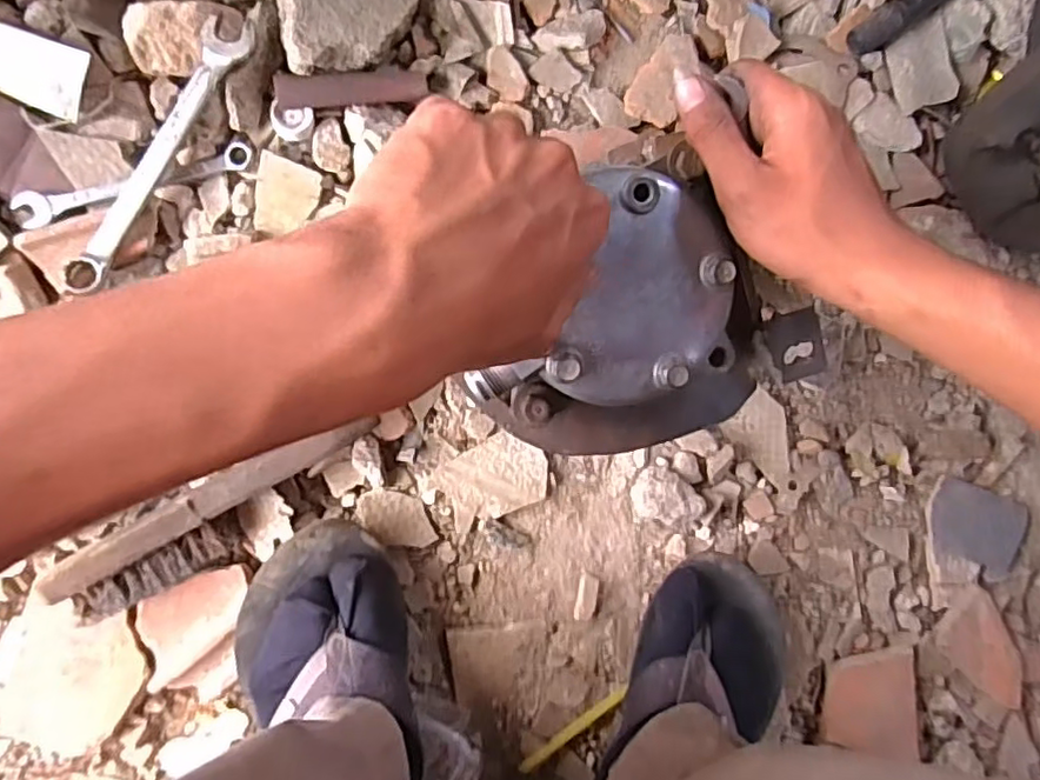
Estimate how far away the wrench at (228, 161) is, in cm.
48.2
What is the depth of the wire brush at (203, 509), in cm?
47.4
